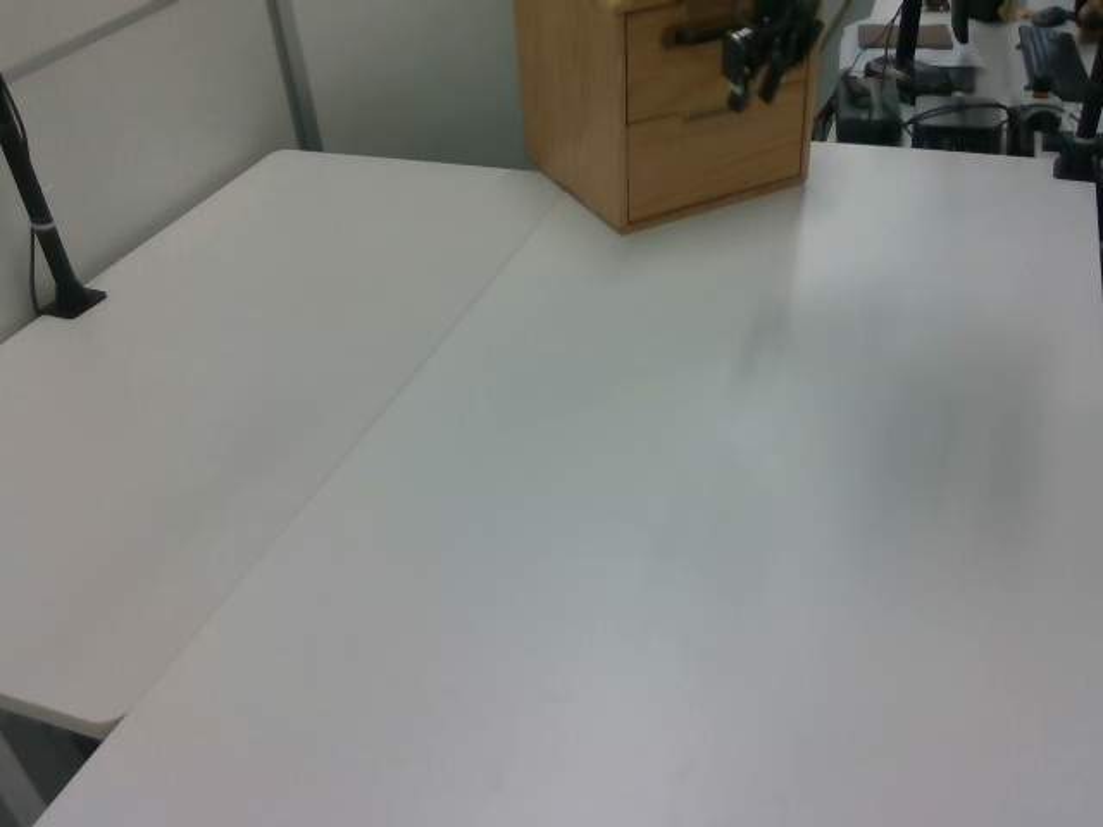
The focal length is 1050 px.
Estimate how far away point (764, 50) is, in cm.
120.2
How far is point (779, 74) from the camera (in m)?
1.265
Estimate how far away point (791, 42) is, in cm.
121.1
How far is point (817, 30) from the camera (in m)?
1.236
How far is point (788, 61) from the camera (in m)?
1.238
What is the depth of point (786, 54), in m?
1.228
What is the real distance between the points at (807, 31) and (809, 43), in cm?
1.5
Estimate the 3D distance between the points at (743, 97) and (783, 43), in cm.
7.3
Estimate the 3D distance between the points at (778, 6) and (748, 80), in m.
0.097
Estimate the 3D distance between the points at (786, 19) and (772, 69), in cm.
10.9
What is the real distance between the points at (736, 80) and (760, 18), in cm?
7.3
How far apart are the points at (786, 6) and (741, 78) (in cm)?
9.7
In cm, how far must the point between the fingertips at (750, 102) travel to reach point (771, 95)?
2.7
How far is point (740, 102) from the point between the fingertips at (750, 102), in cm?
3.4
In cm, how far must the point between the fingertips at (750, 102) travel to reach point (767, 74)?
3.8
